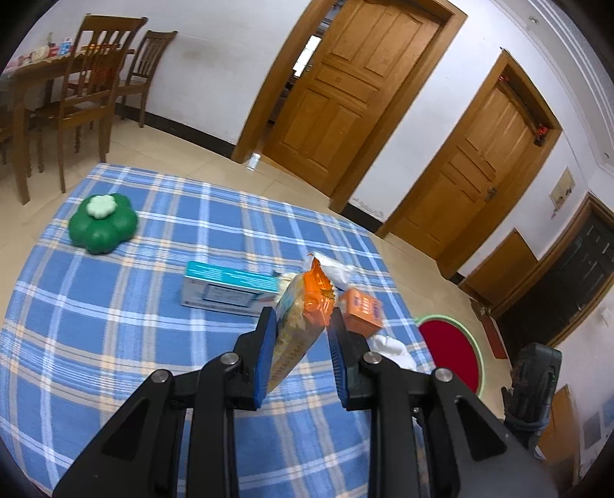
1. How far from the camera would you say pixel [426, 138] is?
1385 mm
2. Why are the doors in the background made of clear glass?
They are not clear glass; they appear to be brown wood.
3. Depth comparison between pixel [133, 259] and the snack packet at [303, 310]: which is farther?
pixel [133, 259]
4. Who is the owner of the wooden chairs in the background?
The photo cannot show who owns the wooden chairs.
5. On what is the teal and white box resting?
The teal and white box is resting on a table covered with a checked cloth.
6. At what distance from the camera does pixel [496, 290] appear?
2008 mm
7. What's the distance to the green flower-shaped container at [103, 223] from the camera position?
187 mm
